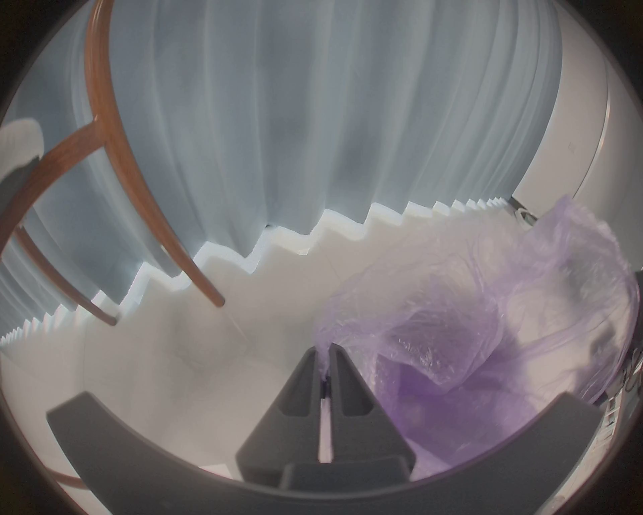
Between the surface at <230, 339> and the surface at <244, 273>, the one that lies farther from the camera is the surface at <244, 273>.
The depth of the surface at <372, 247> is 561 millimetres.
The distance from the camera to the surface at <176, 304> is 352 millimetres.
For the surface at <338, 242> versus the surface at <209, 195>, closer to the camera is the surface at <209, 195>.
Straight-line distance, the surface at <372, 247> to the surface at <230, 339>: 481 millimetres.
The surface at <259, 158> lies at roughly 350 millimetres from the camera.
